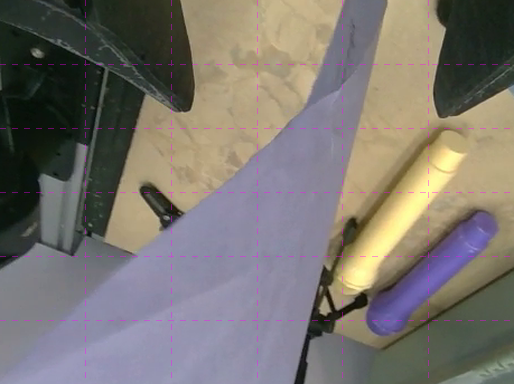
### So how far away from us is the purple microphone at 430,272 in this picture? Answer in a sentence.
From the viewpoint of this photo, the purple microphone at 430,272 is 0.479 m away.

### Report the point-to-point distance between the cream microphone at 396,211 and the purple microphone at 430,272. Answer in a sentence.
A string stretched from the cream microphone at 396,211 to the purple microphone at 430,272 would measure 0.105 m.

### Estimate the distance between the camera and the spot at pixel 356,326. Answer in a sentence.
Seen from the camera, the spot at pixel 356,326 lies at a depth of 0.686 m.

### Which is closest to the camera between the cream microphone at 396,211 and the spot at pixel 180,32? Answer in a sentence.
In the comparison between the cream microphone at 396,211 and the spot at pixel 180,32, the closer to the camera is the spot at pixel 180,32.

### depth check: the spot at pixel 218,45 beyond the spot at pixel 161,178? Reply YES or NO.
NO

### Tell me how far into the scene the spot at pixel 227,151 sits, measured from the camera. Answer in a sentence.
The range from the camera to the spot at pixel 227,151 is 0.454 m.

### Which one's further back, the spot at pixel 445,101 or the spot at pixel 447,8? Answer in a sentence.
Comparing the spot at pixel 445,101 with the spot at pixel 447,8, the object at greater depth is the spot at pixel 447,8.

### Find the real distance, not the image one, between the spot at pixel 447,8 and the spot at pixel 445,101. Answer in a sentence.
The actual distance between the spot at pixel 447,8 and the spot at pixel 445,101 is close to 0.182 m.

